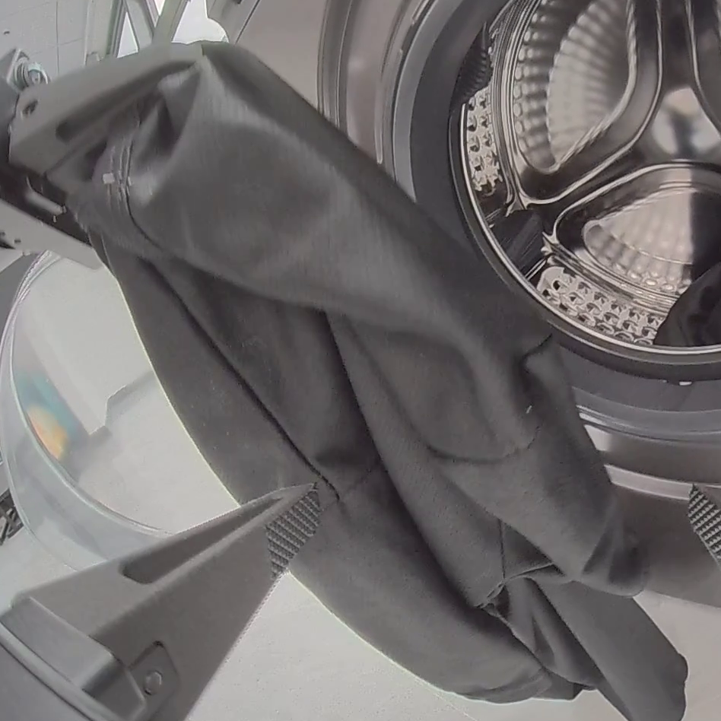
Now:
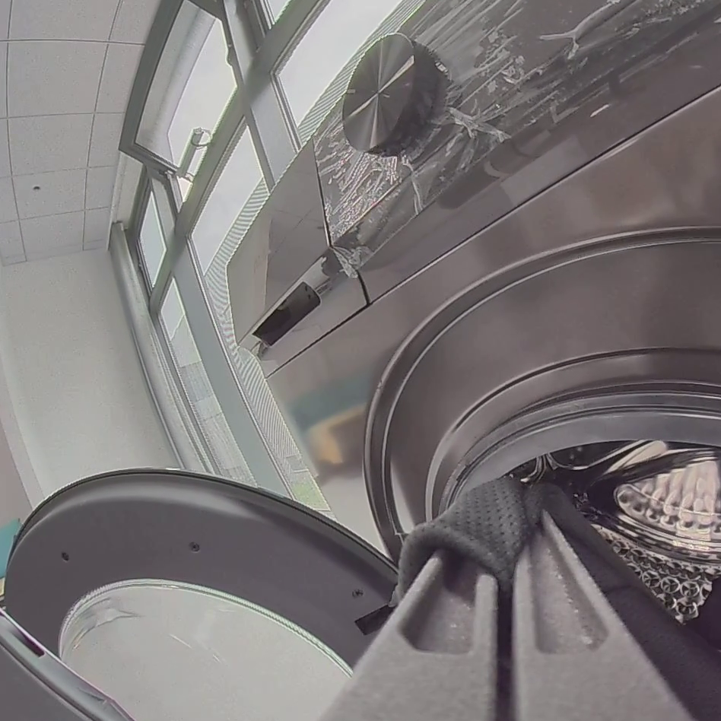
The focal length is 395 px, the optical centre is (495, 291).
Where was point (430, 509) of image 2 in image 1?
[379, 107]
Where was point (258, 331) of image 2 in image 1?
out of view
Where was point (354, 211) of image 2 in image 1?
out of view
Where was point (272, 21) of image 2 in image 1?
out of view
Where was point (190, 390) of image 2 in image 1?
hidden
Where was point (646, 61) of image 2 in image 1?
out of view
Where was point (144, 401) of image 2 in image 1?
hidden
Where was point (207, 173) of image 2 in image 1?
out of view
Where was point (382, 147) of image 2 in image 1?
out of view
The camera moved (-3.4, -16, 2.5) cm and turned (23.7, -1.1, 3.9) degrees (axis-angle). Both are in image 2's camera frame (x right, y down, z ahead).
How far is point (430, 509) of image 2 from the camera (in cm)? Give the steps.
Same point in image 1: (379, 107)
Lens distortion: too large to triangulate
Depth by eye ~ 25.9 cm
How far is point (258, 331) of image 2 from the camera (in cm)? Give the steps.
Same point in image 1: out of view, so can't triangulate
Depth by eye ~ 30.6 cm
